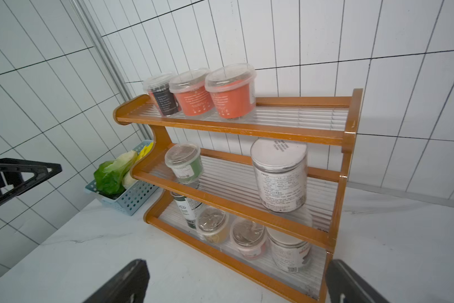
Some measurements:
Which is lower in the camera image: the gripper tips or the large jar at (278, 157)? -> In the camera image, the gripper tips appear lower than the large jar at (278, 157).
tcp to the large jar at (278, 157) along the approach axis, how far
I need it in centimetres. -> Looks like 18.0 cm.
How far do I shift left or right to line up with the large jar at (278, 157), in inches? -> 2.3 in to the right to line up with the large jar at (278, 157).
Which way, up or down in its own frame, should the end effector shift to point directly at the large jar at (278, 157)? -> For pointing at the large jar at (278, 157), the required vertical shift in the gripper's own frame is down.
